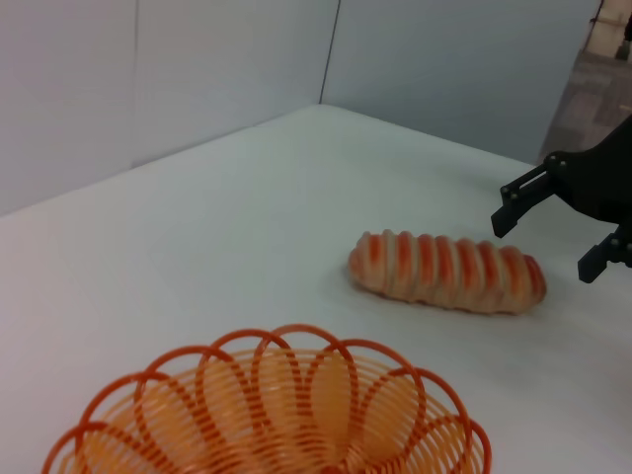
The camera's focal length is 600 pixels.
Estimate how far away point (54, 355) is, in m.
0.34
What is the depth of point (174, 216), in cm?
49.8
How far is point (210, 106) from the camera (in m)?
0.63
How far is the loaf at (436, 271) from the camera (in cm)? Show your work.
Actual size ≈ 14.5 cm
Endpoints: (349, 260), (547, 285)
Size in pixels = √((547 - 349)² + (285 - 260)²) = 200 px
Distance from the camera = focal length × actual size / size in pixels = 600 × 14.5 / 200 = 43.5 cm
